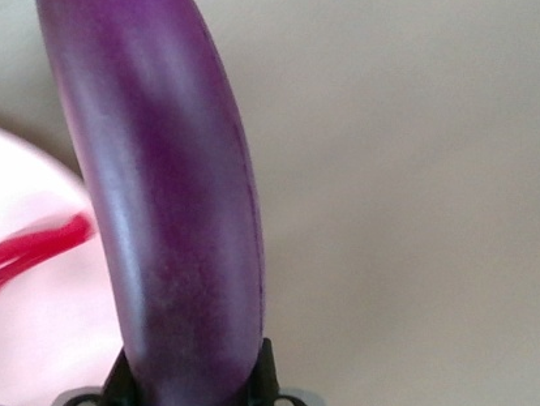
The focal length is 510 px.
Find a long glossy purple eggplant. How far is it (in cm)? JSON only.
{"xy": [144, 90], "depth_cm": 10.1}
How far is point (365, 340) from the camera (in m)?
0.29
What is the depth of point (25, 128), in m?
0.21
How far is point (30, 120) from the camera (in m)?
0.21
